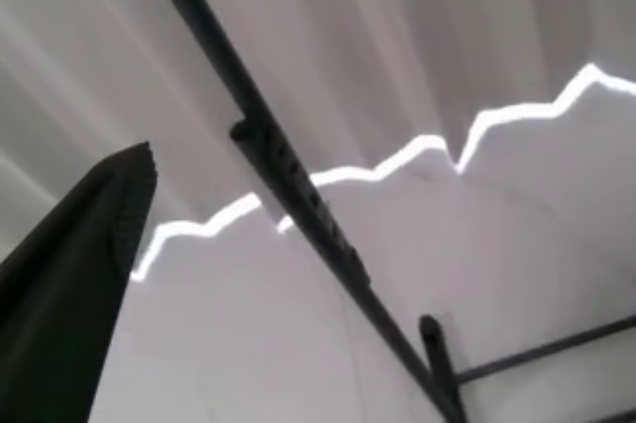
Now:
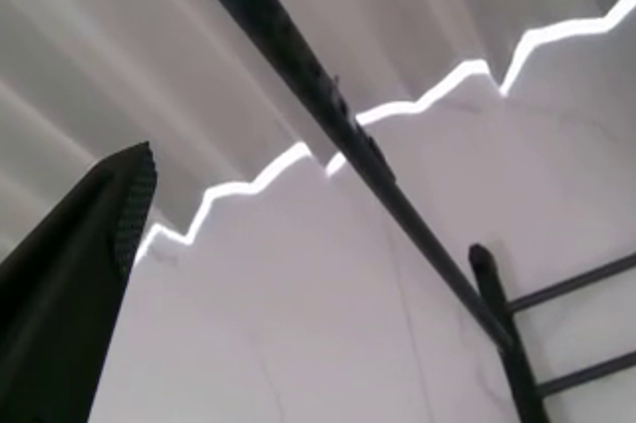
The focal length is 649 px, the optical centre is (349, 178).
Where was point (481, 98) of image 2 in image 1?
[437, 170]
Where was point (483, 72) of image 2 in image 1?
[440, 147]
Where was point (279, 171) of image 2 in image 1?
[232, 218]
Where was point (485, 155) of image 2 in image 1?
[439, 226]
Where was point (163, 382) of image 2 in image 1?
out of view
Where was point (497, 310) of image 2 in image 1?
[444, 382]
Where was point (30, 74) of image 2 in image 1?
out of view
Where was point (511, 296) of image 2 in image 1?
[458, 369]
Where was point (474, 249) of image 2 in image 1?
[424, 319]
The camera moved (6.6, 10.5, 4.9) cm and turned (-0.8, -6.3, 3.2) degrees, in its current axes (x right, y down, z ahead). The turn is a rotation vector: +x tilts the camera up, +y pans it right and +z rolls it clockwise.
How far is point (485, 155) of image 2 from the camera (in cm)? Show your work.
Match in image 1: (439, 226)
Lens distortion: small
With the camera's turn undone = (439, 226) rotated by (0.8, 6.3, -3.2) degrees = (515, 211)
Disparity in y = 211 - 155 = 56 px
Pixels from centre = 211 - 178 = 33 px
Depth = (focal length * move down - pixels from centre * move ahead) / disparity = (649 * 10.5 - 33 * 4.9) / 56 = (6814.5 - 161.7) / 56 = 6652.8 / 56 = 118.8 cm
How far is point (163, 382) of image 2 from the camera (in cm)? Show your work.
Match in image 1: out of view, so can't triangulate
Depth by eye ~ 122.5 cm
